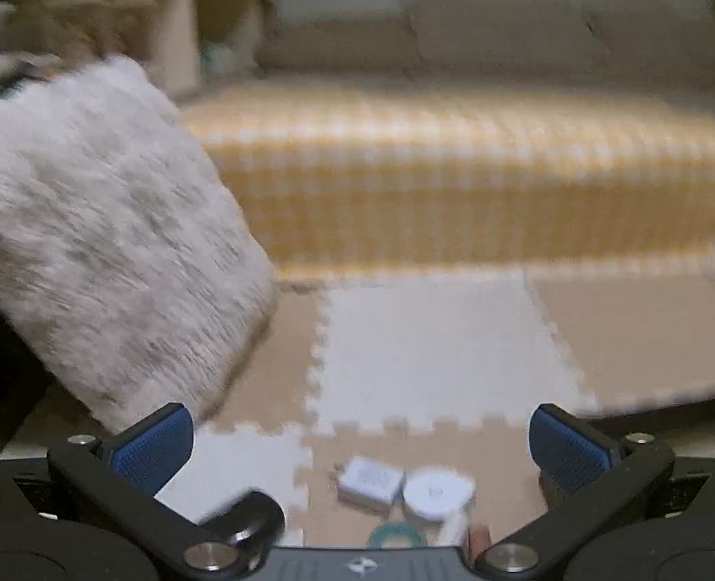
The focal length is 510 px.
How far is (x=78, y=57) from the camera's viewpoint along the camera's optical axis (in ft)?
2.245

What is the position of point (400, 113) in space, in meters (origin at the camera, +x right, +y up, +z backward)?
(0.056, 0.234, -0.645)

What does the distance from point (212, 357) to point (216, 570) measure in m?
0.447

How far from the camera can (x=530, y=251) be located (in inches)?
27.87

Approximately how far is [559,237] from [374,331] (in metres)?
0.303

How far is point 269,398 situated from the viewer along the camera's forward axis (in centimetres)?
51.7

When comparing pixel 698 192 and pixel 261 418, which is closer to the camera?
pixel 261 418

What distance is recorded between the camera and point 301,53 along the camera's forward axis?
1572 mm

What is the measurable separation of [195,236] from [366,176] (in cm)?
23.8

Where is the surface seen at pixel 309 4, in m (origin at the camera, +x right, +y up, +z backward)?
(-0.193, 1.138, -1.797)

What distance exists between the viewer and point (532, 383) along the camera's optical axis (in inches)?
20.22

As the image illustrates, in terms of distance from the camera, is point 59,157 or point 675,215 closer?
point 59,157

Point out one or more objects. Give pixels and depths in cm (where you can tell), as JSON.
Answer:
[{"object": "white round puck", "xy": [439, 494], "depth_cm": 37.6}, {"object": "beige-and-white foam puzzle-mat floor", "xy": [430, 337], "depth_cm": 60.4}, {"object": "white square charger block", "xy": [371, 481], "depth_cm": 38.6}, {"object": "teal ring", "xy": [397, 535]}, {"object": "glossy black oval case", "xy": [245, 525], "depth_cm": 34.3}, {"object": "open black rectangular tray", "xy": [697, 416], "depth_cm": 36.9}]

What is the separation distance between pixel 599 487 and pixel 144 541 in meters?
0.073

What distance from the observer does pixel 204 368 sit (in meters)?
0.475

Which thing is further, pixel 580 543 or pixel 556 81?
pixel 556 81

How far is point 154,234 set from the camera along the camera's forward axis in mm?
450

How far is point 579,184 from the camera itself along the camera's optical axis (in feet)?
2.049
